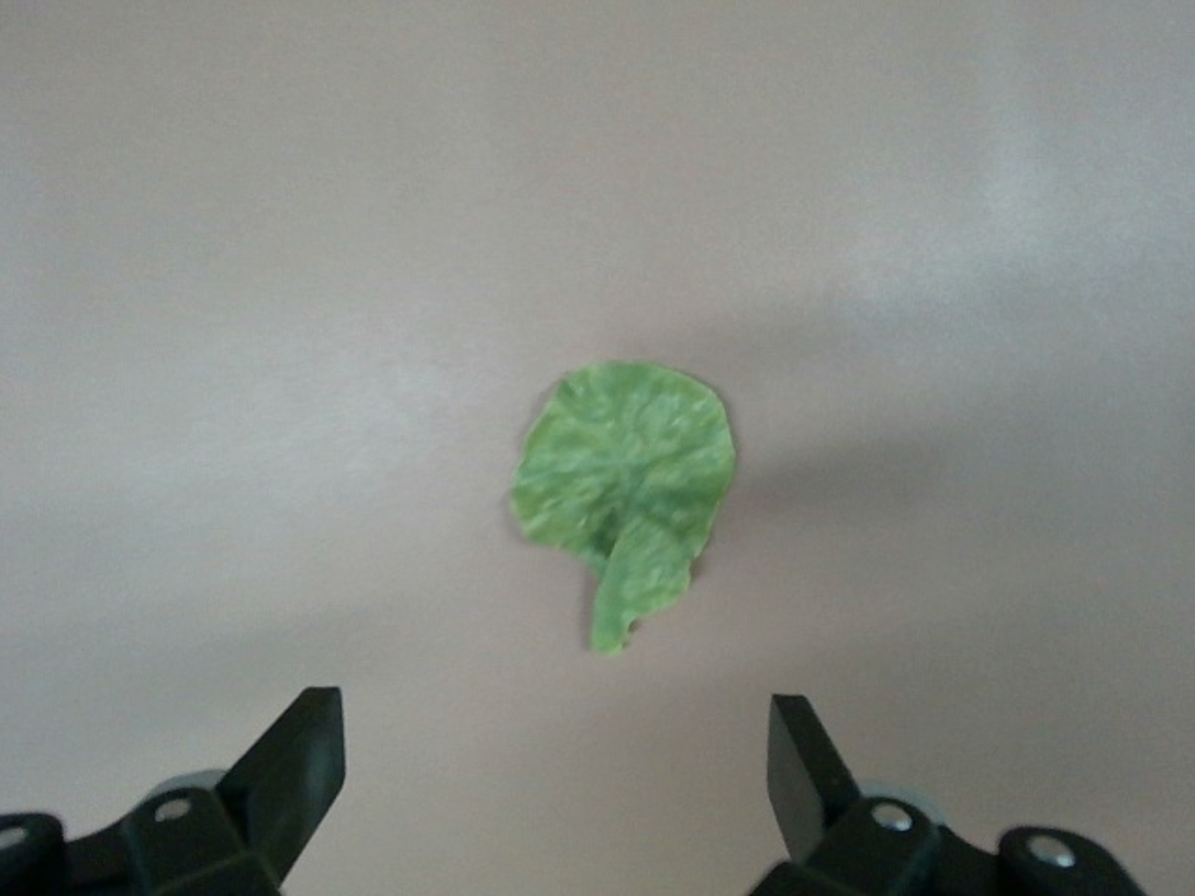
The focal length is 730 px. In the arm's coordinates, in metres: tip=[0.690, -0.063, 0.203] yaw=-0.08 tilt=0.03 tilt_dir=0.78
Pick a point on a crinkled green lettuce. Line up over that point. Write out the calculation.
Crinkled green lettuce: pixel (624, 475)
Going straight down, the gripper lands at: (576, 550)
Error right in the image ≈ 0.025 m
Error up in the image ≈ 0.039 m
Image right, in the arm's axes = (cos(yaw), sin(yaw)) = (cos(-0.08), sin(-0.08)) = (0.997, -0.080)
Image up, in the arm's axes = (-sin(yaw), cos(yaw)) = (0.080, 0.997)
Move = error right × image right + error up × image up = 0.025 × (0.997, -0.080) + 0.039 × (0.080, 0.997) = (0.028, 0.037) m
New position = tip + move = (0.690, -0.063) + (0.028, 0.037) = (0.718, -0.026) m
Length of the move = √(0.028² + 0.037²) = 0.046 m
Lined up before the move (within 0.02 m)? 0.046 ≥ 0.02, so no
